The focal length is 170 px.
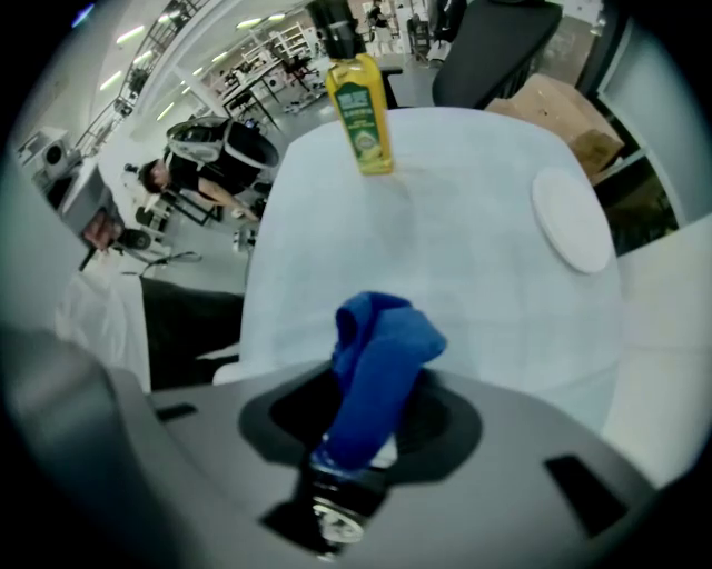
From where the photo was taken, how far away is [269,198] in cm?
28.1

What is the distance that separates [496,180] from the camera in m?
0.182

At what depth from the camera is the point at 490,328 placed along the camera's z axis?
0.154m

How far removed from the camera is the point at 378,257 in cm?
20.1

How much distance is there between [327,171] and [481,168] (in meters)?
0.246

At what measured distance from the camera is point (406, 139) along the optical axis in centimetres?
23.3

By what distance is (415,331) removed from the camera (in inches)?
3.67

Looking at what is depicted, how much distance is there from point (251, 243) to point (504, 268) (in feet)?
5.500

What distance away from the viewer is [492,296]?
6.28 inches

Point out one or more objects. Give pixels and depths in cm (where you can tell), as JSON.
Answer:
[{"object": "yellow bottle", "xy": [359, 102]}, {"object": "table", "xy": [467, 278], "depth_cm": 17.0}, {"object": "white disc", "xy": [571, 219]}, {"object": "cloth", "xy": [381, 361], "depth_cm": 7.3}]

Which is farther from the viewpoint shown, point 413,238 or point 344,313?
point 413,238

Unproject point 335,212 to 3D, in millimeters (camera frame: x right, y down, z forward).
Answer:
(-36, -95, 232)

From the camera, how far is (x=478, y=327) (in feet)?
0.516

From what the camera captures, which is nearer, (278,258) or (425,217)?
(425,217)

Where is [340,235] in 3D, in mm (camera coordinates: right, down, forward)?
(-26, -59, 221)

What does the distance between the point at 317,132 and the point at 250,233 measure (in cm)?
141.9

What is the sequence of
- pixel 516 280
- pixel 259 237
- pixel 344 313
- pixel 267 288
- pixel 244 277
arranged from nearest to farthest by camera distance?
pixel 344 313 → pixel 516 280 → pixel 267 288 → pixel 259 237 → pixel 244 277

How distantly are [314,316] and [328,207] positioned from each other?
0.519 ft
